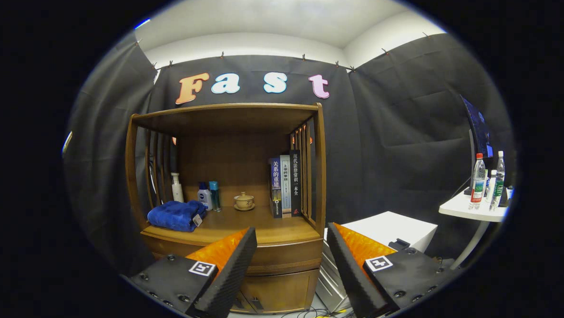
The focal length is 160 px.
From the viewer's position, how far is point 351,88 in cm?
133.4

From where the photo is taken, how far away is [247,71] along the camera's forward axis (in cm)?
115.6

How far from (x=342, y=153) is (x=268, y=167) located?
30.29 inches

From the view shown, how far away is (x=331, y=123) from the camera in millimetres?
1235

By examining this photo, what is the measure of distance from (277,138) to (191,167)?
45.3 cm

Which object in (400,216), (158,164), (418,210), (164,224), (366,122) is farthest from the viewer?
(366,122)

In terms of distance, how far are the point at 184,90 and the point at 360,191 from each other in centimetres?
182.9

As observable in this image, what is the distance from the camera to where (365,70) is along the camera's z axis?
1.219 meters

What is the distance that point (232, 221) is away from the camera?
502mm

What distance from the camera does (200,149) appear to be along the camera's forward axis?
0.683 meters

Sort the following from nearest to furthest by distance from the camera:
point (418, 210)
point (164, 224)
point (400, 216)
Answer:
1. point (164, 224)
2. point (400, 216)
3. point (418, 210)

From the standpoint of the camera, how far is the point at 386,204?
3.335 feet

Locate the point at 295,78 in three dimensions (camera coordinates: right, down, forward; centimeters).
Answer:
(11.5, -84.7, 124.3)

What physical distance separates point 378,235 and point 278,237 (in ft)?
1.518

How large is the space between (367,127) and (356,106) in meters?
0.281

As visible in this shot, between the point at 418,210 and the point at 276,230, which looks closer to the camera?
the point at 276,230

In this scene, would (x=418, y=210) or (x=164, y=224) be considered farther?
(x=418, y=210)

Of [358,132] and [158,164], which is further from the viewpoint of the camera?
[358,132]

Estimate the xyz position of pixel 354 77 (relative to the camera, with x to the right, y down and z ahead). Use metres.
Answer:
(0.762, -1.020, 1.321)

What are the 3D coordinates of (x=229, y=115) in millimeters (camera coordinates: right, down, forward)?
(-156, -146, 426)

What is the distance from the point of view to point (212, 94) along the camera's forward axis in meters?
1.067

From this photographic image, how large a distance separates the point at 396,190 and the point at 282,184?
3.233 feet

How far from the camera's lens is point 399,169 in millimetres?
941
